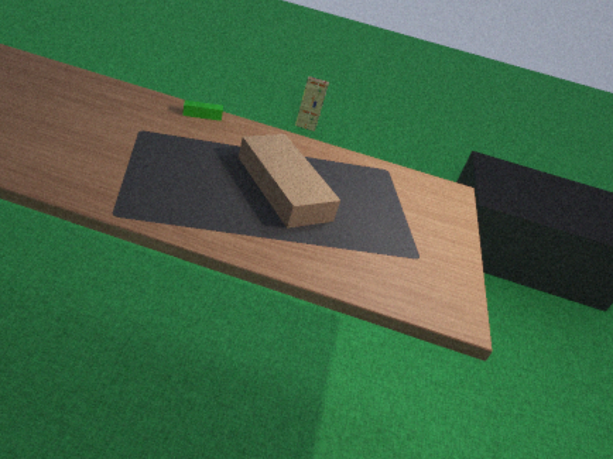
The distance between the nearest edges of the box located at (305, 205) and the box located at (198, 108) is 16.2 cm.
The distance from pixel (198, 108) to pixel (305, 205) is 44.4 cm.
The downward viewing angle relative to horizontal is 37 degrees.
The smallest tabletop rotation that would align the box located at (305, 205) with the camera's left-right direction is 62 degrees.
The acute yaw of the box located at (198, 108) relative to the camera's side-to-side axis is 8 degrees.
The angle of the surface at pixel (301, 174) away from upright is 90 degrees.
